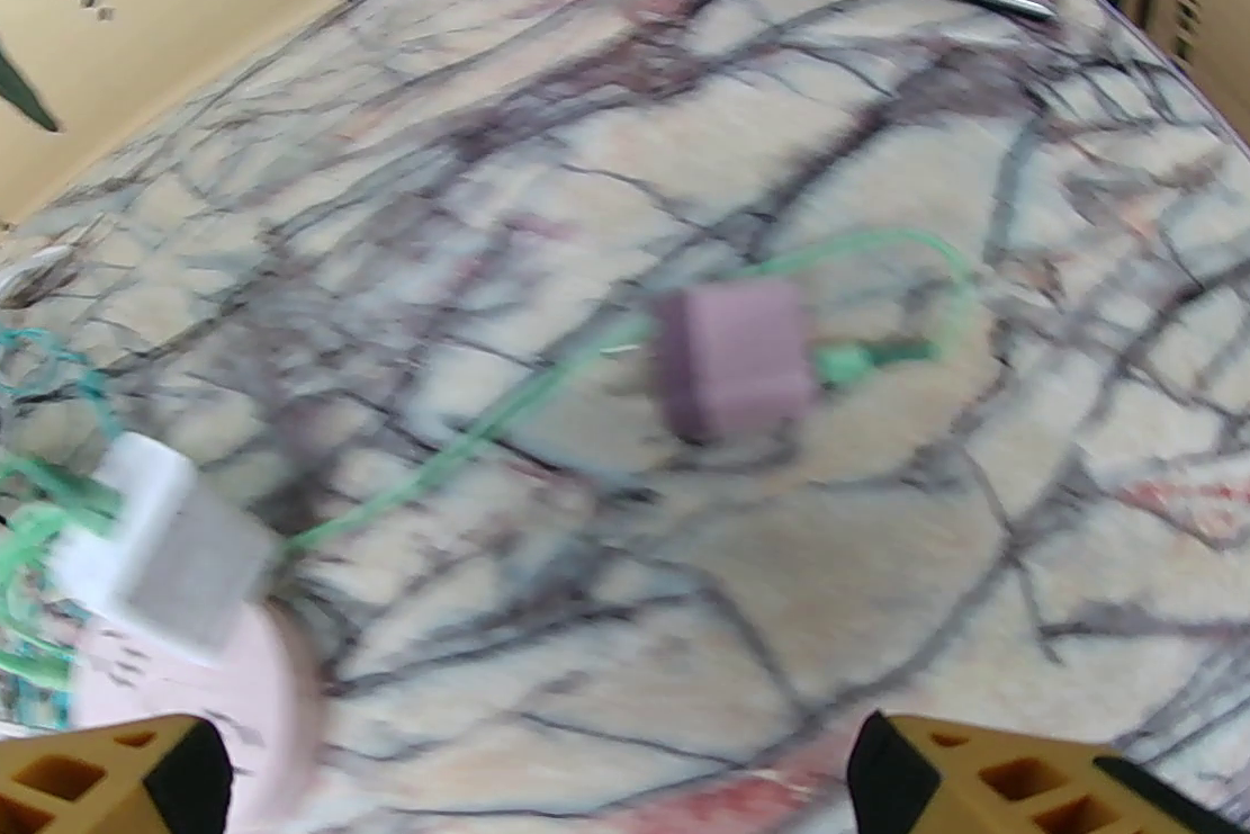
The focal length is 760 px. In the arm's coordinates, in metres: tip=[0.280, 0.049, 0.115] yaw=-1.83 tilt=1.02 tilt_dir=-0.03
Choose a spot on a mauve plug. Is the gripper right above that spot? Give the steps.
Mauve plug: at (737, 370)
Going straight down, the gripper lands at: (703, 712)
Error right in the image ≈ 0.019 m
Error up in the image ≈ 0.092 m
Image right, in the arm's axes = (cos(yaw), sin(yaw)) = (cos(-1.83), sin(-1.83)) = (-0.256, -0.967)
Image up, in the arm's axes = (-sin(yaw), cos(yaw)) = (0.967, -0.256)
Move = error right * image right + error up * image up = 0.019 * (-0.256, -0.967) + 0.092 * (0.967, -0.256) = (0.084, -0.042) m
New position = tip + move = (0.280, 0.049) + (0.084, -0.042) = (0.364, 0.007) m
Length of the move = sqrt(0.084^2 + (-0.042)^2) = 0.094 m
Lined up (within 0.02 m)? 0.094 >= 0.02, so no
